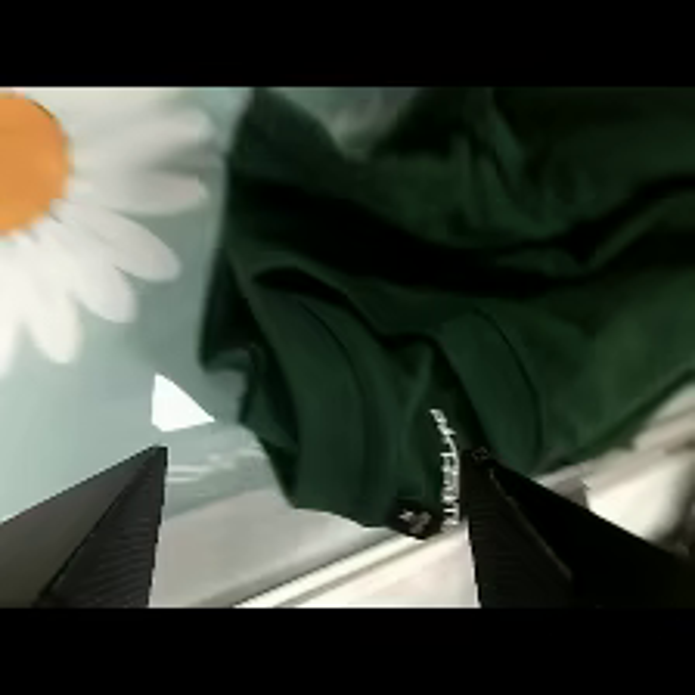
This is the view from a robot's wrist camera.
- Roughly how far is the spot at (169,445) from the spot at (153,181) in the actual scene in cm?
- about 9.1 centimetres
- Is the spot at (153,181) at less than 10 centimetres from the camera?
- no
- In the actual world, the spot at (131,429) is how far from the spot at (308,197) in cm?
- about 9.8 centimetres
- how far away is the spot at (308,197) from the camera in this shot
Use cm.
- about 25.4 centimetres
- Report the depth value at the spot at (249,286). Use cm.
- about 24.9 centimetres
